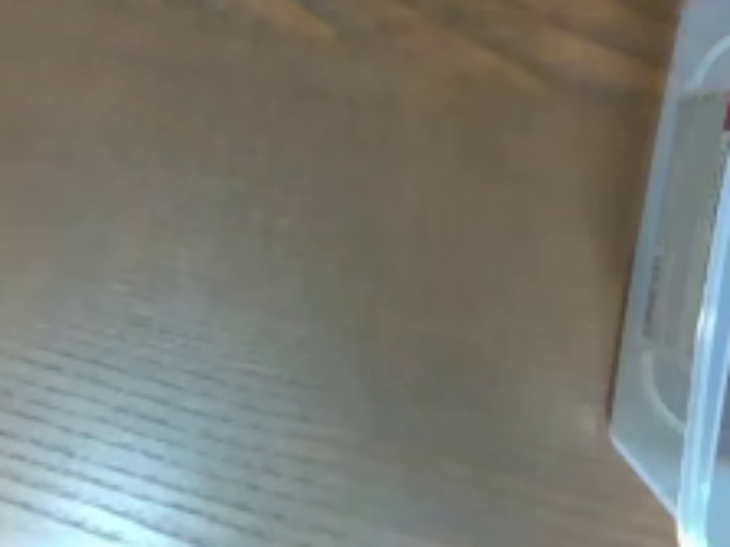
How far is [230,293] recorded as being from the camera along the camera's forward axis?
357 mm

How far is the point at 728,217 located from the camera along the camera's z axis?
275mm

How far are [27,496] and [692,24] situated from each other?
27.1cm

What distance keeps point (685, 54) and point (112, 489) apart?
0.789ft

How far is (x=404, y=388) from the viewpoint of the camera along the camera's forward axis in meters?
0.367

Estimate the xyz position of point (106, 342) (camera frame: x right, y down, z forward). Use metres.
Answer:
(-0.086, 0.022, 0.355)

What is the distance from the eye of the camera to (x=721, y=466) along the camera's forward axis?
38.1 centimetres

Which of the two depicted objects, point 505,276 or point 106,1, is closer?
point 106,1

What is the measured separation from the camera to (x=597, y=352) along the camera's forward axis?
0.372 meters

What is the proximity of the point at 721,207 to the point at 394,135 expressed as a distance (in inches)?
4.70

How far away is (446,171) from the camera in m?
0.361

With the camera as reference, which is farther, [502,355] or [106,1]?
[502,355]

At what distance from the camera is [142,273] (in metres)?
0.354

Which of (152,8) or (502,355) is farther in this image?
(502,355)

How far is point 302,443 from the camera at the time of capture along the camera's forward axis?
365 mm

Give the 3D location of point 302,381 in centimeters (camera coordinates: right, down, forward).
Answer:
(-2.1, 3.6, 36.3)

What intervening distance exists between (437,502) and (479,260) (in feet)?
0.275

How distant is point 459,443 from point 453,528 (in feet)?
0.096

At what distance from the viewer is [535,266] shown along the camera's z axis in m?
0.367

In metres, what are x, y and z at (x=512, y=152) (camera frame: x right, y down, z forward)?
(0.050, -0.042, 0.362)

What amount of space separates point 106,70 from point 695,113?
0.191 meters
